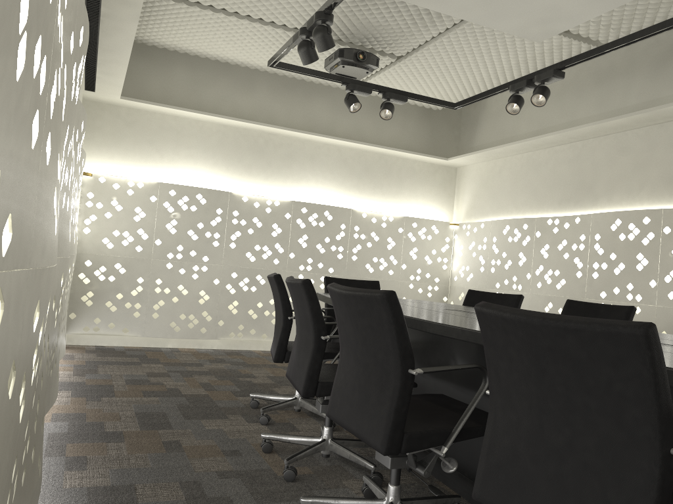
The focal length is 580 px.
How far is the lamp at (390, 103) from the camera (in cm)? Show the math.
Edges: (382, 99), (407, 99)
True size: about 17.9 cm
Size in pixels = 407 - 382 = 25 px
Depth = focal length * true size / size in pixels = 580 * 17.9 / 25 = 415.3 cm
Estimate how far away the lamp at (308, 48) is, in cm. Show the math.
Edges: (300, 27), (310, 63)
True size: about 20.2 cm
Size in pixels = sqrt((310 - 300)^2 + (63 - 27)^2) = 37 px
Depth = focal length * true size / size in pixels = 580 * 20.2 / 37 = 316.6 cm
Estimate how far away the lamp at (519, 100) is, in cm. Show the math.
Edges: (530, 79), (508, 113)
True size: about 25.3 cm
Size in pixels = sqrt((530 - 508)^2 + (113 - 79)^2) = 40 px
Depth = focal length * true size / size in pixels = 580 * 25.3 / 40 = 366.9 cm
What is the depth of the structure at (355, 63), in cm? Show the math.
Edges: (328, 57), (378, 68)
True size: about 37.7 cm
Size in pixels = sqrt((378 - 328)^2 + (68 - 57)^2) = 51 px
Depth = focal length * true size / size in pixels = 580 * 37.7 / 51 = 428.7 cm
